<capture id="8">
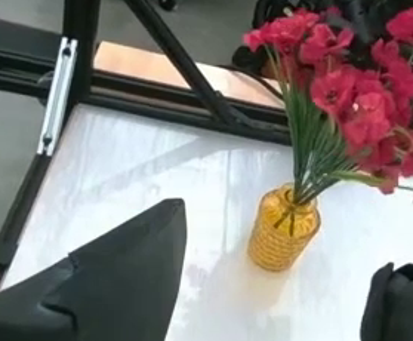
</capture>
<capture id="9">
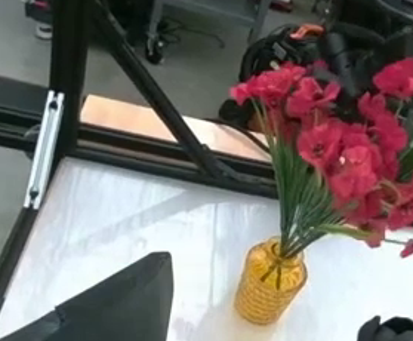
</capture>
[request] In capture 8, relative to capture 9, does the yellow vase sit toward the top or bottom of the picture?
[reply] top
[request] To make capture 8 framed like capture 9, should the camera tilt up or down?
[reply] up
